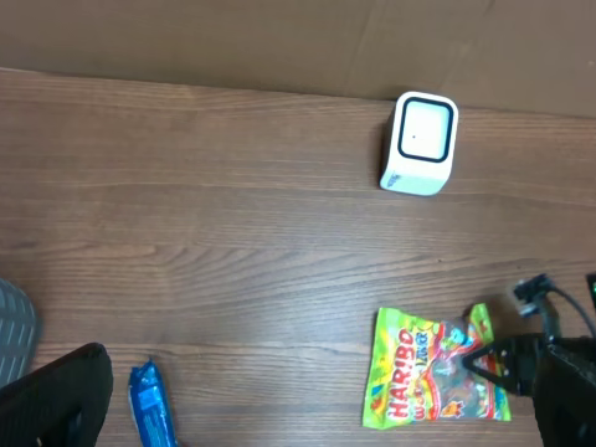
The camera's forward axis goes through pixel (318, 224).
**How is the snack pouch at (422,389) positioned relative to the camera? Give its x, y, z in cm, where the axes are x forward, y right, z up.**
(51.1, 13.1, -20.9)

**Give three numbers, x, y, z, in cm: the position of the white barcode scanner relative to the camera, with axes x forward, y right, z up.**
(55.1, 14.1, 13.8)

